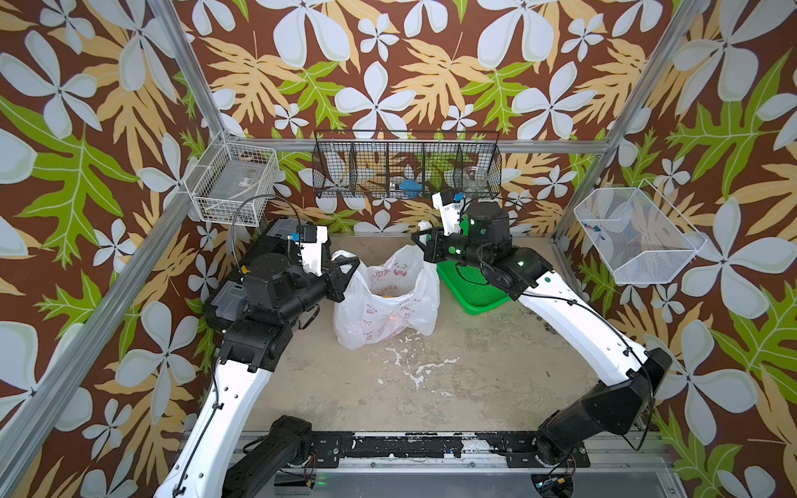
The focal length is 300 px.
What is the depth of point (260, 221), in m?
0.842
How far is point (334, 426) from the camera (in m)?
0.798
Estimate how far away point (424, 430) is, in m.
0.789
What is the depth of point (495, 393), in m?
0.849
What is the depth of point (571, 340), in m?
0.474
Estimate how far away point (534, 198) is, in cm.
114.1
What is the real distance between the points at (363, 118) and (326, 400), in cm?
81.6
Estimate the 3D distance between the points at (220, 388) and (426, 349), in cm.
61.6
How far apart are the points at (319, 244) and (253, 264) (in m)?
0.122
